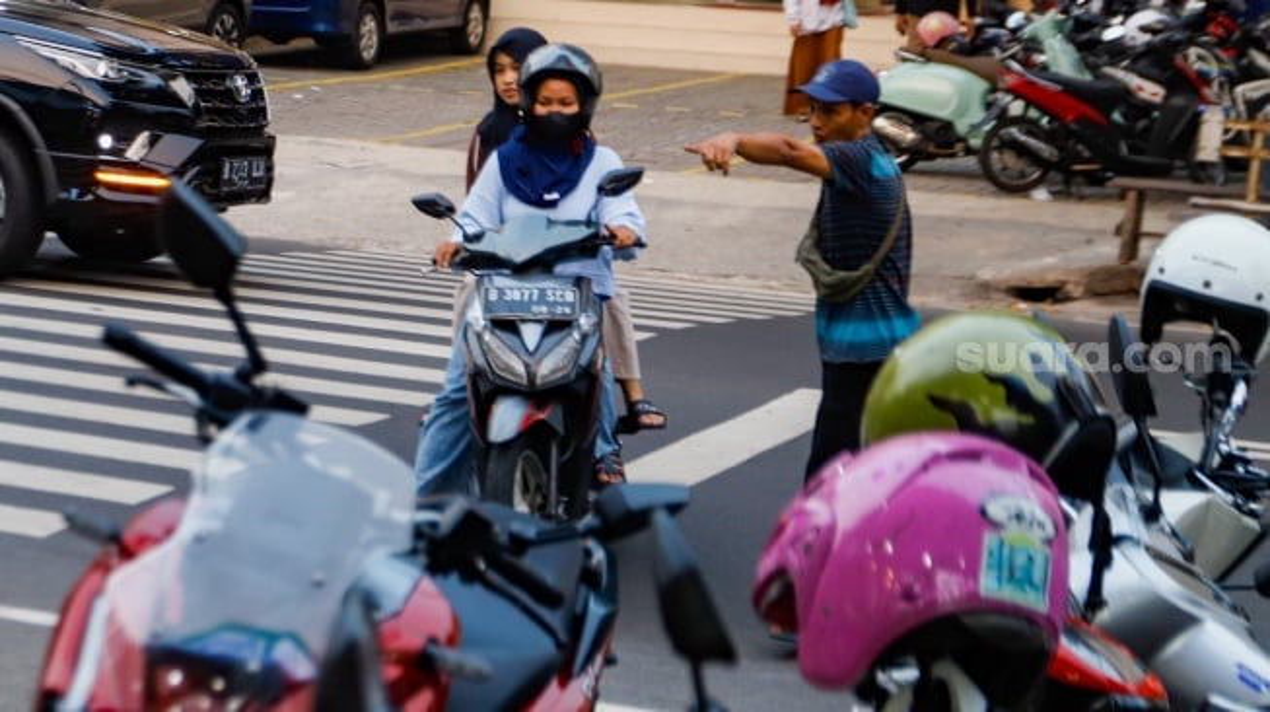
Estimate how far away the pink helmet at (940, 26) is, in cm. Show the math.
Edges: (918, 37), (955, 17)
True size ≈ 33.3 cm
Size in pixels = √((955 − 918)² + (37 − 17)²) = 42 px
Focal length ≈ 2470 px
Depth = focal length × true size ÷ size in pixels = 2470 × 33.3 ÷ 42 = 1958.4 cm
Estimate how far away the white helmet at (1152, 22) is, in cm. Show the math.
Edges: (1126, 43), (1170, 15)
True size ≈ 40.2 cm
Size in pixels = √((1170 − 1126)² + (43 − 15)²) = 52 px
Depth = focal length × true size ÷ size in pixels = 2470 × 40.2 ÷ 52 = 1909.5 cm
